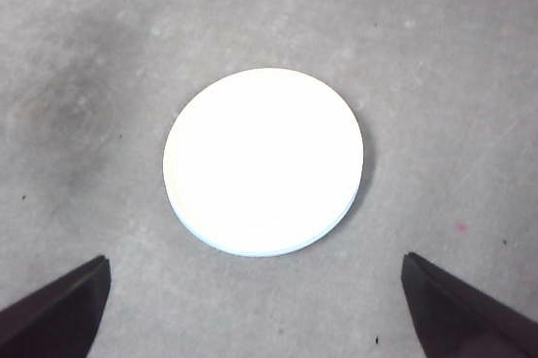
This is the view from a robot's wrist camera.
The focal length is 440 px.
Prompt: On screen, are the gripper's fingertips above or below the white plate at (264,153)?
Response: Below

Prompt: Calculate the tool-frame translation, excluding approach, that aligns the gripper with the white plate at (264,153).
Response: Right by 0.9 centimeters, then down by 9.1 centimeters

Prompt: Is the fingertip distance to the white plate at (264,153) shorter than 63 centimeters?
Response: Yes

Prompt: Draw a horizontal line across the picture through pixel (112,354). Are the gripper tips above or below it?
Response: Above

